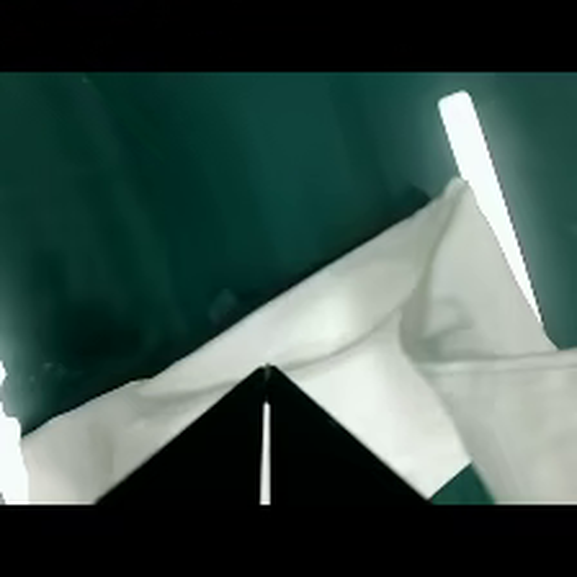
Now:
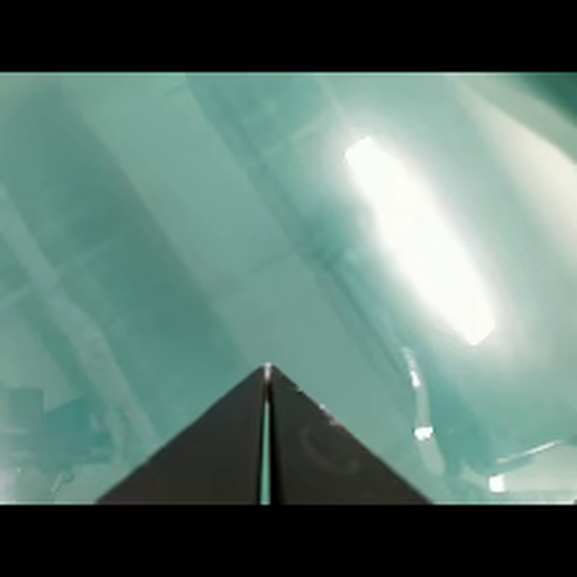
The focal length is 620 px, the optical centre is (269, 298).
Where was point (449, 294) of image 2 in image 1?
out of view
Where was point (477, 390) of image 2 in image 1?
out of view
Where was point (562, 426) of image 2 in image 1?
out of view
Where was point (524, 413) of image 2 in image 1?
out of view
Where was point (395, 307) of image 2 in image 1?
out of view
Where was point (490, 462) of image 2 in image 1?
out of view
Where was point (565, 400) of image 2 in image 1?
out of view
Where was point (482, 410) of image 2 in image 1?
out of view
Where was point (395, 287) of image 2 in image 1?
out of view
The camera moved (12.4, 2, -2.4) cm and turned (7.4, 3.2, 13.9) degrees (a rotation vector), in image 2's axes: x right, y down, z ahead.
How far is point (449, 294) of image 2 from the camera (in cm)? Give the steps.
Match in image 1: out of view, so can't triangulate
Estimated depth ≈ 57.7 cm
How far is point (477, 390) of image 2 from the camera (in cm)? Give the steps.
Match in image 1: out of view, so can't triangulate
Estimated depth ≈ 56.5 cm
